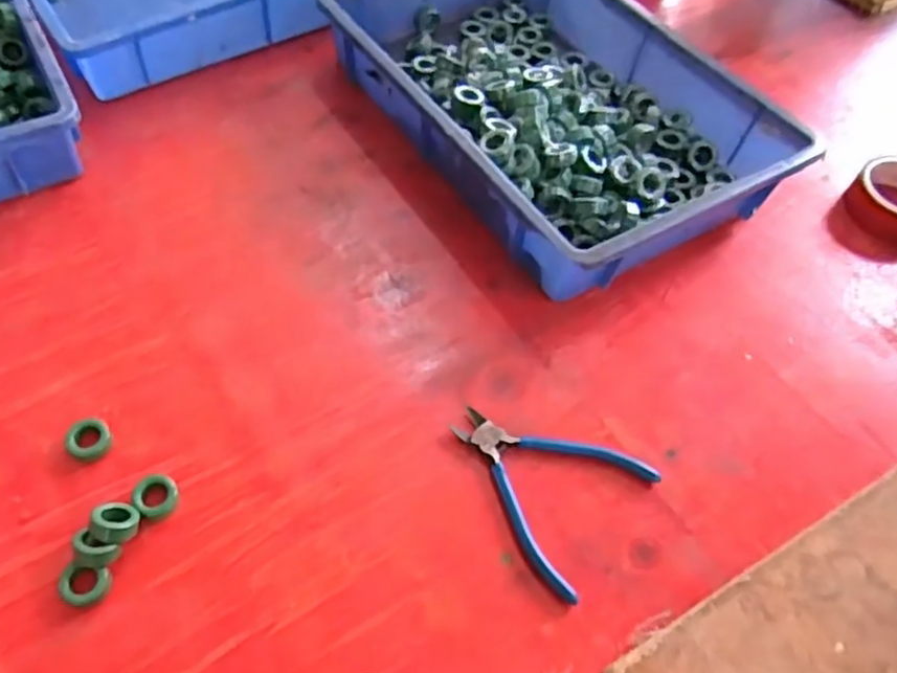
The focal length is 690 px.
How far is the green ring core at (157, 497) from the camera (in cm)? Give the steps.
Opposite edges: (130, 497), (179, 497)
Actual span across the view ≈ 3.4 cm
Span in pixels = 179 - 130 = 49 px
Distance = focal length · actual span / span in pixels = 690 · 3.4 / 49 = 47.9 cm
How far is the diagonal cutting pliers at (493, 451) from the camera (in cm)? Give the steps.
Opposite edges: (468, 407), (574, 604)
Actual span across the view ≈ 16.6 cm
Span in pixels = √((574 - 468)² + (604 - 407)²) = 224 px
Distance = focal length · actual span / span in pixels = 690 · 16.6 / 224 = 51.1 cm
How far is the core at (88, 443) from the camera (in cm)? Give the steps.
Opposite edges: (64, 440), (113, 440)
Actual span across the view ≈ 3.7 cm
Span in pixels = 113 - 64 = 49 px
Distance = focal length · actual span / span in pixels = 690 · 3.7 / 49 = 52.1 cm
